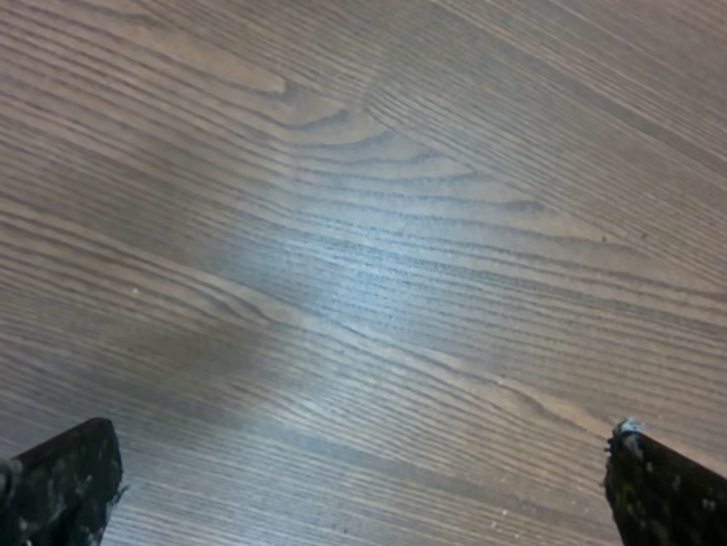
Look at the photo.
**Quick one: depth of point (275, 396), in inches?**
12

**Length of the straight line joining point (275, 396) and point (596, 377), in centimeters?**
22

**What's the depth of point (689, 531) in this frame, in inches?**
3

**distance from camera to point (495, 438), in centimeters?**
33

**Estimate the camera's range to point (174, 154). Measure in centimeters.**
28

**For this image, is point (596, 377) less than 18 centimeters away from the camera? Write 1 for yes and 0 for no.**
0

